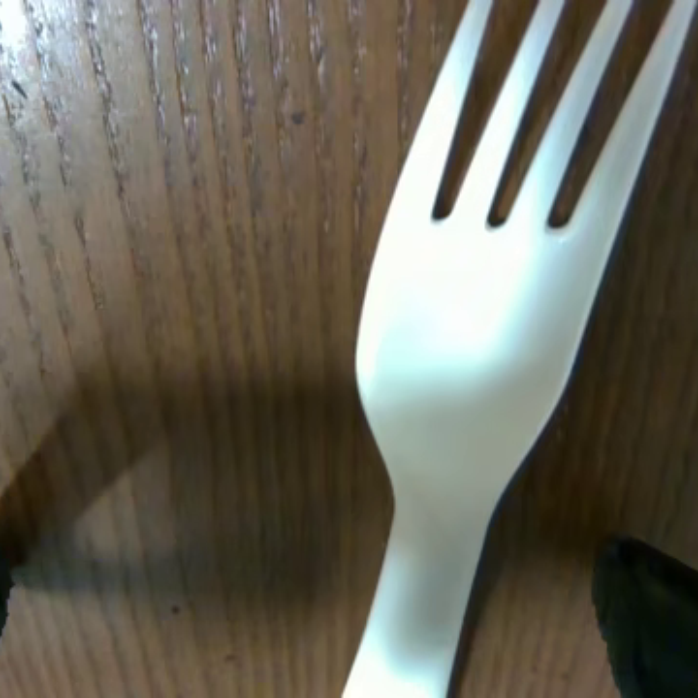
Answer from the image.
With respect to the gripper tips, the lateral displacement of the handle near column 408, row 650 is 2 cm right.
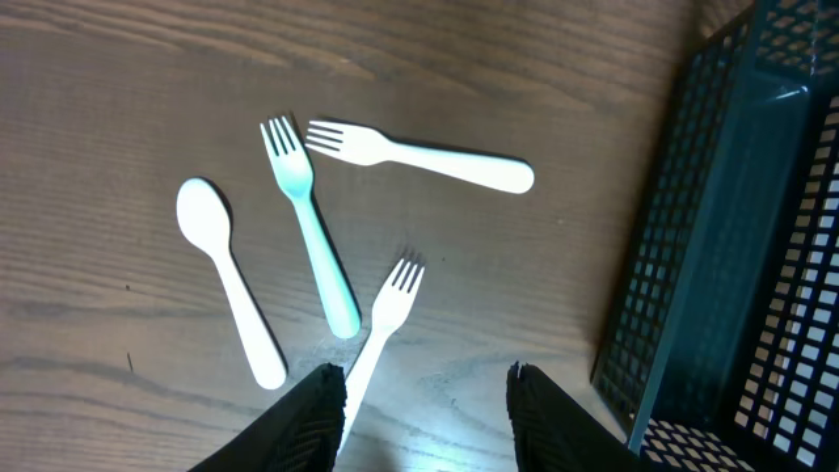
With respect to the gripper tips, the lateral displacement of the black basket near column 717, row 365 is 22 cm right.
